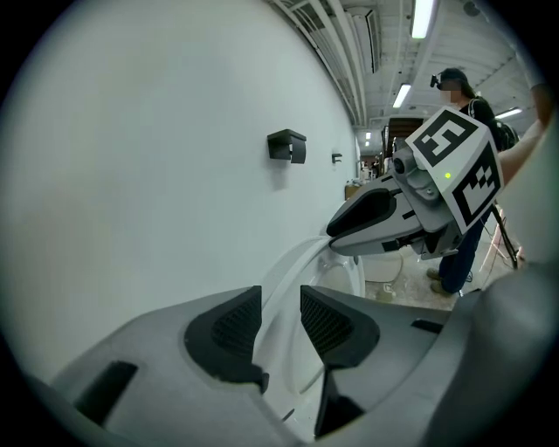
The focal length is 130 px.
[request] What's the spatial distance between the point at (360, 186) and the black fitting @ (288, 146) (cm)?
[reply] 202.1 cm
[request] What's the front-to-back distance from the point at (276, 234) to the point at (311, 181), relative to the camera (cm)?
[reply] 28.4 cm
[request] distance camera the black fitting @ (288, 146)
In cm, please.
[reply] 48.9 cm
[request] Estimate how far from the lens the point at (360, 186) is. In cm, please.
[reply] 197.5 cm
[request] Find the distance between the point at (380, 229) and the camera. In cm, please.
[reply] 11.1 cm
